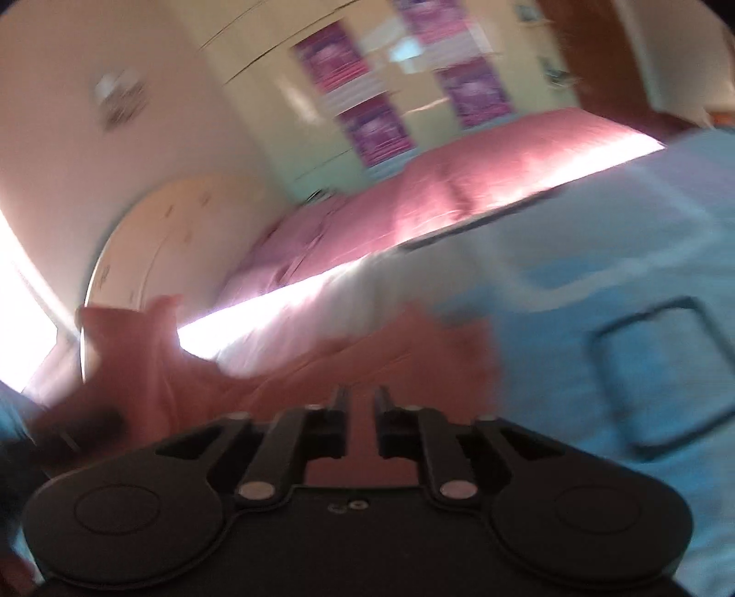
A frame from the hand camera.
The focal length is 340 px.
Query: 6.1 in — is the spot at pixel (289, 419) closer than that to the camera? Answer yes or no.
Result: Yes.
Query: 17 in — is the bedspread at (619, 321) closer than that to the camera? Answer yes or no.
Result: Yes.
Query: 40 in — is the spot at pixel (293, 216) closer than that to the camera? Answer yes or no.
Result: No.
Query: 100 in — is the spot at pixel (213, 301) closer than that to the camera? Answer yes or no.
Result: Yes.
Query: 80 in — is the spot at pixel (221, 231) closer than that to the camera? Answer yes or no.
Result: Yes.
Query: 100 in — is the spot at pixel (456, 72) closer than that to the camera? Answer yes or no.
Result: Yes.
